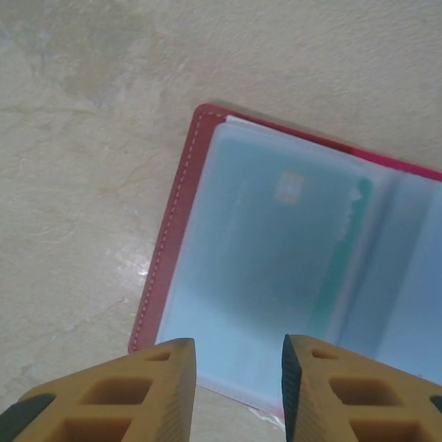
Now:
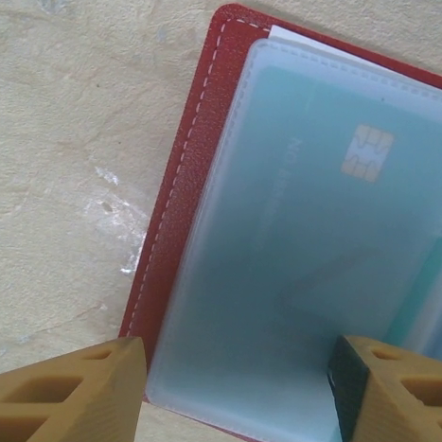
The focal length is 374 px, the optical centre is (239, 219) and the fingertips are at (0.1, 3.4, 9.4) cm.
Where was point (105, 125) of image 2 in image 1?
[130, 177]
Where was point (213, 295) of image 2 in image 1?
[197, 285]
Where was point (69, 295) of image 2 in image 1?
[103, 293]
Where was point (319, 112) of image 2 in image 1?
[258, 164]
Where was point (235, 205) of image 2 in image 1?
[209, 224]
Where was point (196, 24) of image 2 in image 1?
[186, 114]
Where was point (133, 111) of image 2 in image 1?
[148, 167]
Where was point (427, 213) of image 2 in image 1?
[331, 225]
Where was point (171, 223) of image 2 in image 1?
[170, 239]
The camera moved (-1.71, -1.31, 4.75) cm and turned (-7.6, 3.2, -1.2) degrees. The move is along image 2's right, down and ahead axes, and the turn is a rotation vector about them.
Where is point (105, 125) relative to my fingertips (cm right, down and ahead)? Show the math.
Same point in image 1: (130, 177)
Lens distortion: small
Without the rotation = (130, 177) rotated by (7.6, -3.2, 1.2) degrees = (105, 122)
Shift in y = 122 − 125 = -3 px, too small to triangulate
Depth ≈ 9.7 cm
Right of the camera = (x − centre x) × depth ÷ focal length = (105 − 239) × 9.7 ÷ 374 = -3.5 cm
Down from the camera = (y − centre y) × depth ÷ focal length = (125 − 219) × 9.7 ÷ 374 = -2.4 cm
Offset = (right, down, depth) − fingertips = (-3.5, -2.4, 9.7) − (0.1, 3.4, 9.4) = (-3.6, -5.8, 0.3) cm
Would closing now pinch that exact spot? no
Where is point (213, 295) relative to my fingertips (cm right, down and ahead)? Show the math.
Same point in image 1: (197, 285)
Lens distortion: small
Without the rotation = (197, 285) rotated by (7.6, -3.2, 1.2) degrees = (176, 234)
Shift in y = 234 − 295 = -61 px
Pixels from centre = 234 − 219 = 15 px
Depth = (focal length × move down − pixels from centre × move ahead) ÷ shift = (374 × (-1.31) − 15 × 4.75) ÷ (-61) = (-489.94 − 71.25) ÷ (-61) = -561.19 ÷ (-61) = 9.2 cm
Right of the camera = (x − centre x) × depth ÷ focal length = (213 − 239) × 9.2 ÷ 374 = -0.6 cm
Down from the camera = (y − centre y) × depth ÷ focal length = (295 − 219) × 9.2 ÷ 374 = 1.9 cm
Offset = (right, down, depth) − fingertips = (-0.6, 1.9, 9.2) − (0.1, 3.4, 9.4) = (-0.7, -1.5, -0.2) cm
Would closing now pinch that exact spot? maybe
